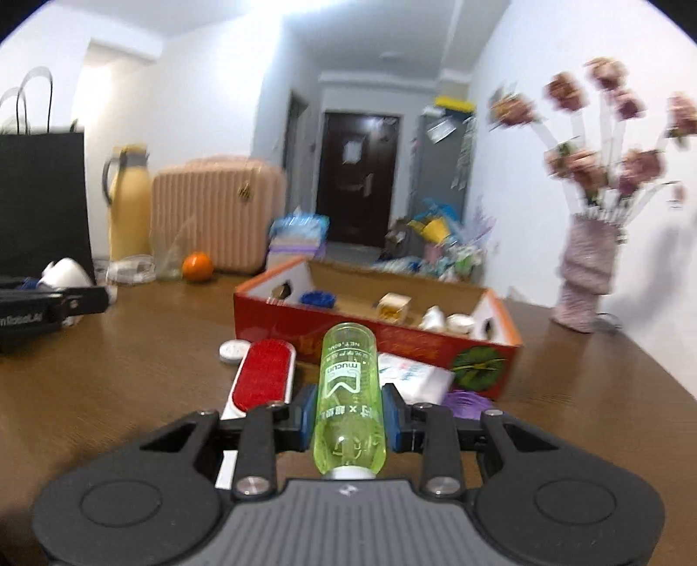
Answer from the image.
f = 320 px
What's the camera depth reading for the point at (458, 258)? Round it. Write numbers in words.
one hundred ninety-nine centimetres
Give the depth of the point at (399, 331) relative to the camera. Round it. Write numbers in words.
thirty-two centimetres
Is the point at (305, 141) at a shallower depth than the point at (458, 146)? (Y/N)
N
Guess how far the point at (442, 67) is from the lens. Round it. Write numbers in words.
two hundred eighty centimetres
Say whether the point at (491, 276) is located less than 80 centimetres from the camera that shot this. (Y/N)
N
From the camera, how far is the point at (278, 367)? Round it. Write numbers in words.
thirty centimetres
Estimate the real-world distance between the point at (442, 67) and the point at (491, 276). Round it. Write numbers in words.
two hundred seventy-seven centimetres
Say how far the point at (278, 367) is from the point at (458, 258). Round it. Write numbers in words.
one hundred ninety centimetres
